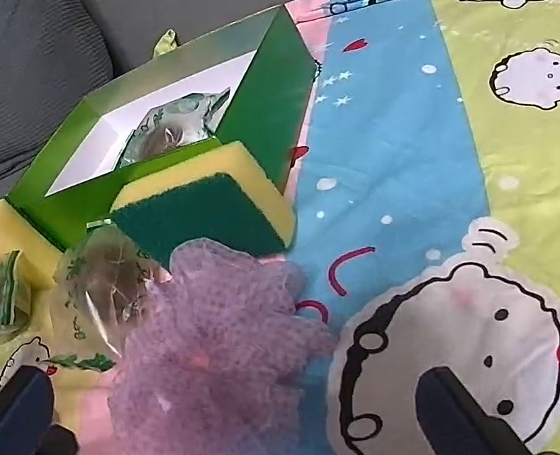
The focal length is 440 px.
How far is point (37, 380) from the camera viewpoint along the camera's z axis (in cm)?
8.9

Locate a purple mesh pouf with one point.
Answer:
(215,358)

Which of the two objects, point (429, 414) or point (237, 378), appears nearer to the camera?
point (429, 414)

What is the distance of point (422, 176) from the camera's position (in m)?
0.24

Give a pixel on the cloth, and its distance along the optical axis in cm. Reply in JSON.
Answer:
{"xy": [555, 181], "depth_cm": 19.8}

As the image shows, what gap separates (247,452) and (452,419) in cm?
9.9

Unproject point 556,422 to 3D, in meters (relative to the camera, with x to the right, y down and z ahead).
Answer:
(0.109, 0.072, 0.131)

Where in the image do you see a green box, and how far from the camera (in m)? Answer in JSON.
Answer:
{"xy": [271, 96], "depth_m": 0.287}

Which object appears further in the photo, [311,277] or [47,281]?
[47,281]

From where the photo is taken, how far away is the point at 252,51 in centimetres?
38.4

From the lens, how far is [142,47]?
644mm

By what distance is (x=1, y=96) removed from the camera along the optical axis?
1.717 feet

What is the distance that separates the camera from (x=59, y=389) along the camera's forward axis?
0.839 ft

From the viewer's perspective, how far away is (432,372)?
0.10 metres

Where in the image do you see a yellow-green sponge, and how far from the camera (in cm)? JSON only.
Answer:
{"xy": [208, 209], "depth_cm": 22.4}

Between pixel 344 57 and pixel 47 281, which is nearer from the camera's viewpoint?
pixel 47 281

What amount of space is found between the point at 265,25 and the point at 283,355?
304mm

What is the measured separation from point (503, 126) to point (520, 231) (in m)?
0.08

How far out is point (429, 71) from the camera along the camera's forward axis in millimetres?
305

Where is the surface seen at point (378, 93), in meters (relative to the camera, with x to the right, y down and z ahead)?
(0.075, -0.101, 0.313)

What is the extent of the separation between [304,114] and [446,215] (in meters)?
0.16
